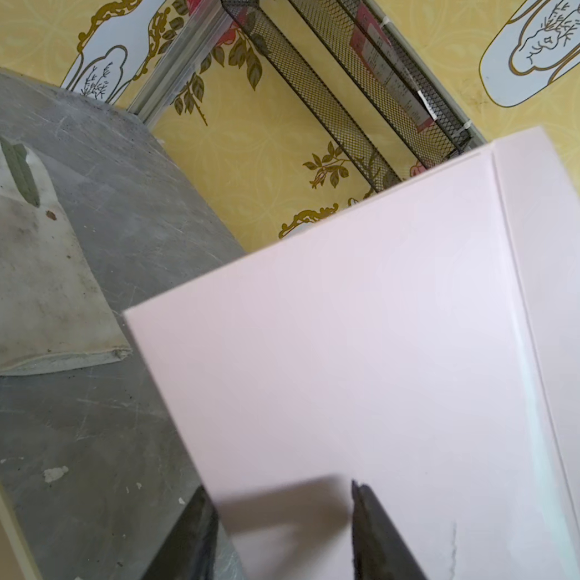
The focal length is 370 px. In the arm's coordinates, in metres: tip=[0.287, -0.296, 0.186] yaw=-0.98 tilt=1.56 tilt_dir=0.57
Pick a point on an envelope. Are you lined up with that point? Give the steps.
Envelope: at (417, 352)
Where the gripper would land if lowered vertically: (279, 505)
Error right in the picture ≈ 0.005 m
Error up in the picture ≈ 0.020 m
Picture right, in the arm's axes = (cos(yaw), sin(yaw)) = (cos(-0.98), sin(-0.98)) = (0.557, -0.830)
Picture up, in the arm's axes = (-sin(yaw), cos(yaw)) = (0.830, 0.557)
Move = error right × picture right + error up × picture up = 0.005 × (0.557, -0.830) + 0.020 × (0.830, 0.557) = (0.019, 0.007) m
New position = tip + move = (0.287, -0.296) + (0.019, 0.007) = (0.306, -0.289) m
Distance to move = √(0.019² + 0.007²) = 0.02025 m
Lined up (within 0.02 m)? 0.02025 ≥ 0.02, so no
